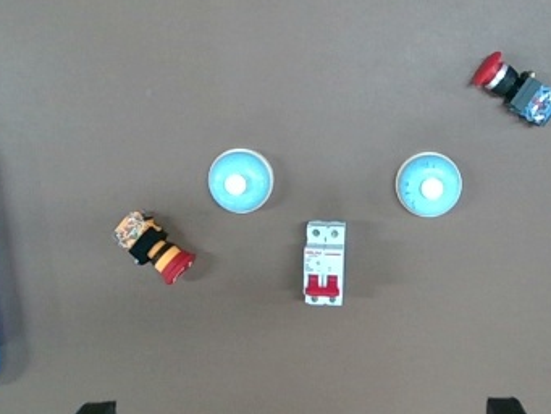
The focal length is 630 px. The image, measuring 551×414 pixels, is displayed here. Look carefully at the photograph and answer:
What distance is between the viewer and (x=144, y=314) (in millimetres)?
674

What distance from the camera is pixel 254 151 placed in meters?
0.630

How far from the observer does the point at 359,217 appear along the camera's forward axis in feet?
2.053

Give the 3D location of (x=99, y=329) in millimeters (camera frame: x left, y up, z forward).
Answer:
(183, -128, 684)

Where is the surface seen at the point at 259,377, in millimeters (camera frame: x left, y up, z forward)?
(16, -178, 668)

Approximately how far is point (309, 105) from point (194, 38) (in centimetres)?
13.1

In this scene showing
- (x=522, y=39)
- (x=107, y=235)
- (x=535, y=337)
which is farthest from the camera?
(x=107, y=235)

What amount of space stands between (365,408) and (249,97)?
0.343 meters

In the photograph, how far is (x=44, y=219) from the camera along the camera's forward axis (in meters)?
0.672

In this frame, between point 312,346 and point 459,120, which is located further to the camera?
point 312,346

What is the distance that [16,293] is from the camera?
0.690 meters

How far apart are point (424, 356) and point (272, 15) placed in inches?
14.83

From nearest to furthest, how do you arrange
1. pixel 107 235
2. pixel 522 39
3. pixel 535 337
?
pixel 522 39 → pixel 535 337 → pixel 107 235

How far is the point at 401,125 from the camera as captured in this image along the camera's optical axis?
0.605 meters

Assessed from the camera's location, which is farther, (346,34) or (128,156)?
(128,156)

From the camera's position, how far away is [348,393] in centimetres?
65.8

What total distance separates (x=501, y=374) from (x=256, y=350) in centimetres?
25.6

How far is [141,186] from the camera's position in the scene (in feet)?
2.140

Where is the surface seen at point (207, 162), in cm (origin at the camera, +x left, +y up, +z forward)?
(6.7, 4.5, 63.9)

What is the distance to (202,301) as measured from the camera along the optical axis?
2.176 feet

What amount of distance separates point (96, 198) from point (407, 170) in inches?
12.51

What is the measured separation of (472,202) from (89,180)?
0.388m

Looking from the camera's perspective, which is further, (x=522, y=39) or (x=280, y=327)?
(x=280, y=327)
